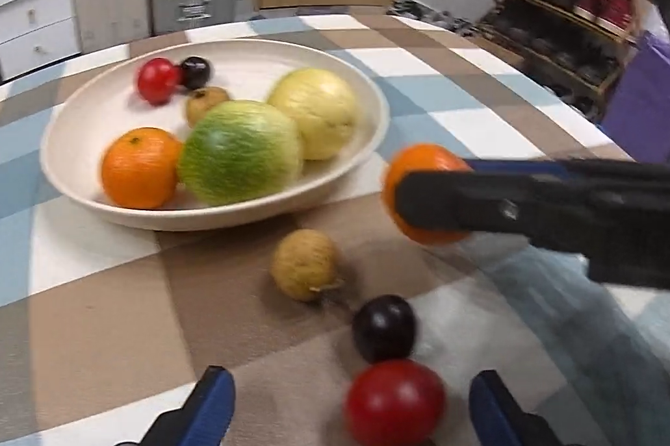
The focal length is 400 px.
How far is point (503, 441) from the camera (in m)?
0.086
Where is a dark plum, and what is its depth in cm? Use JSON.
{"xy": [385, 327], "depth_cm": 16.0}
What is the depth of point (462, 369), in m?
0.181
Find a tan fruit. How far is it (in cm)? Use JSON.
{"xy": [305, 264], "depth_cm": 17.6}
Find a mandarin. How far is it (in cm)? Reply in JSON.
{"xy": [139, 176], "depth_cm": 19.0}
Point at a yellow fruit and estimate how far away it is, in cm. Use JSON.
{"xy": [321, 111], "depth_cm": 22.0}
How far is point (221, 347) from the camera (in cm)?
17.3
